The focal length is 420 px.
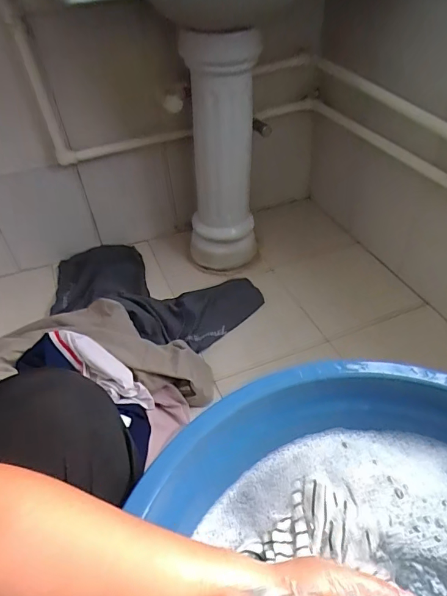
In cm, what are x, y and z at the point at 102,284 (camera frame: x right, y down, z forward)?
(-33.4, -3.6, 116.5)

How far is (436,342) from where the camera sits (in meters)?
1.077

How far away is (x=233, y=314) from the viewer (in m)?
1.082

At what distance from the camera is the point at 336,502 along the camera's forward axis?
0.423 metres

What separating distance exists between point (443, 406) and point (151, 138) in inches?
37.61

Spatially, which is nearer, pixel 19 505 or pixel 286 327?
pixel 19 505

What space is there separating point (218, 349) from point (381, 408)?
1.964 ft

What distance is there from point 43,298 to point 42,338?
0.371 meters

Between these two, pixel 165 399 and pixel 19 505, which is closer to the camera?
pixel 19 505

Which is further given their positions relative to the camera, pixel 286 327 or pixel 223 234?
pixel 223 234

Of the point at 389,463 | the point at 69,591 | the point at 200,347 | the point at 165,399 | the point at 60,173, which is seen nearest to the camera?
the point at 69,591

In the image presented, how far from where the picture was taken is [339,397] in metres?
0.468

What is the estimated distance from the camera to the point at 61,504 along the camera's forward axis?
0.288 meters

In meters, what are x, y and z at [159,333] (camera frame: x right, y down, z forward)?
(-0.159, 0.089, 1.052)

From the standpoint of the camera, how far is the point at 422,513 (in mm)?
413

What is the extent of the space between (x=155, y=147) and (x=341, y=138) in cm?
50.1

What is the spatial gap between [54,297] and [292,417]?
0.949m

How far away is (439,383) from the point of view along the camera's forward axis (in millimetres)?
444

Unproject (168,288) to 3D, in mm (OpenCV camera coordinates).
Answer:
(-192, -33, 1467)

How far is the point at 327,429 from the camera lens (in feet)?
1.578

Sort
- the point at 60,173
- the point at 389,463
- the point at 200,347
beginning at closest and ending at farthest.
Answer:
the point at 389,463 < the point at 200,347 < the point at 60,173

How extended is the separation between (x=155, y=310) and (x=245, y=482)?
687mm

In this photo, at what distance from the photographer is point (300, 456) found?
0.466 meters
